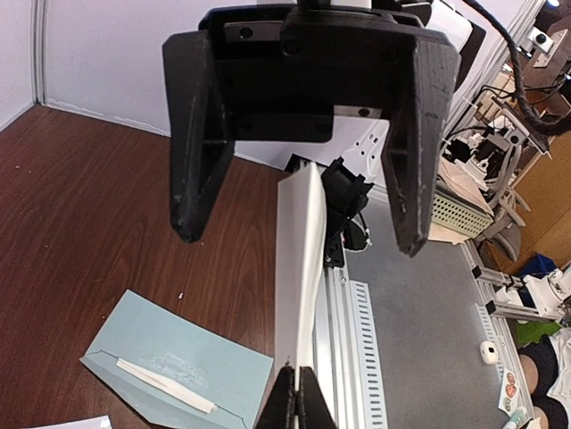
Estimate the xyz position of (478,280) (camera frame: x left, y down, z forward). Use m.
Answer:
(-0.497, 0.151, 0.695)

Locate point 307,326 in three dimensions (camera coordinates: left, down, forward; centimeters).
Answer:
(-0.4, 3.2, 8.9)

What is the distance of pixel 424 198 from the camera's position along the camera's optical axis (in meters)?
0.086

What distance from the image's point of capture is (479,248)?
5.978ft

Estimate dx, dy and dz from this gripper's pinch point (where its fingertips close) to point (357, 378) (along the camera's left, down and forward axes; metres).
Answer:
(-0.093, 0.174, 0.304)

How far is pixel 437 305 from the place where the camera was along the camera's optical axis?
1.870ft

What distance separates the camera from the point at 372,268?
569mm

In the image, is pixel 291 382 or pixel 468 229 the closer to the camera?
pixel 291 382

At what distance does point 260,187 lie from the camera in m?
0.612

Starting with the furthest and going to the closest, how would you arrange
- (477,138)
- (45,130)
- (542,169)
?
(542,169) > (477,138) > (45,130)

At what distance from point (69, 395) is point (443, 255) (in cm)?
80.4

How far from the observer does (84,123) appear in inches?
21.14

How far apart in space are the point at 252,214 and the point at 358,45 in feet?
1.518

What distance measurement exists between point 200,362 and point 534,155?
3.056 meters

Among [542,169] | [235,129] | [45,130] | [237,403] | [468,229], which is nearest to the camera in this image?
[235,129]

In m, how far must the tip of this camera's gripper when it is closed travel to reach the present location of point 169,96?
0.107

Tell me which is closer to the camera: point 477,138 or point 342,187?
point 342,187

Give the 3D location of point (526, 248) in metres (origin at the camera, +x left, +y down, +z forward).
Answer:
(-2.014, 0.218, 2.059)

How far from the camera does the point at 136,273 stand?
1.250 ft

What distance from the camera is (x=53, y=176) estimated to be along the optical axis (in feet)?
1.371

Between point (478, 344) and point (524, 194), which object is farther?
point (524, 194)

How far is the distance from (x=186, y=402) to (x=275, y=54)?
35.0 centimetres

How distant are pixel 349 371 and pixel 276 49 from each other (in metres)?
0.417

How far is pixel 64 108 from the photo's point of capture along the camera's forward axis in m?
0.562

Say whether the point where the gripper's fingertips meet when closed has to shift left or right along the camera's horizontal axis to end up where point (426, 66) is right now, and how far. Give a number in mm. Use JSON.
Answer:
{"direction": "right", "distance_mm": 46}

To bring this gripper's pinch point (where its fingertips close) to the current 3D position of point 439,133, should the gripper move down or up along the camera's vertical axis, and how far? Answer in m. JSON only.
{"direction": "up", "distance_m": 0.082}

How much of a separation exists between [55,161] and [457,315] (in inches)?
34.63
